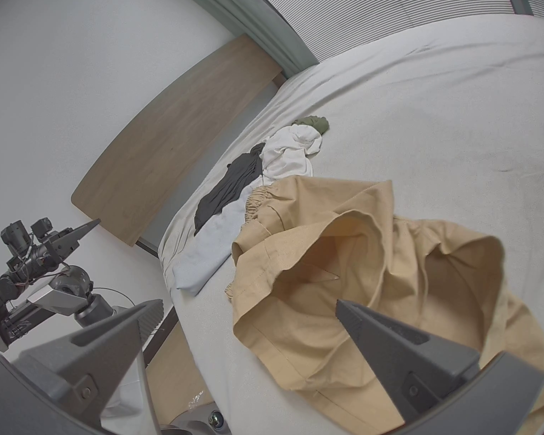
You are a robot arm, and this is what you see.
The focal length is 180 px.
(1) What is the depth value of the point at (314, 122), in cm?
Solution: The camera is 44.6 centimeters from the point at (314, 122).
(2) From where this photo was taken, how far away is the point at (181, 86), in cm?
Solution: Maybe 77.4 centimeters.
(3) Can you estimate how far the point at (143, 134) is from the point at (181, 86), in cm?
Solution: About 34.1 centimeters.
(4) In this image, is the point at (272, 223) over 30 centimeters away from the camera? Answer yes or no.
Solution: no
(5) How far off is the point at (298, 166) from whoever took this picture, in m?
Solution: Its depth is about 0.388 meters.
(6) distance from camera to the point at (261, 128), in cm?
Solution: It's roughly 78.6 centimeters from the lens.
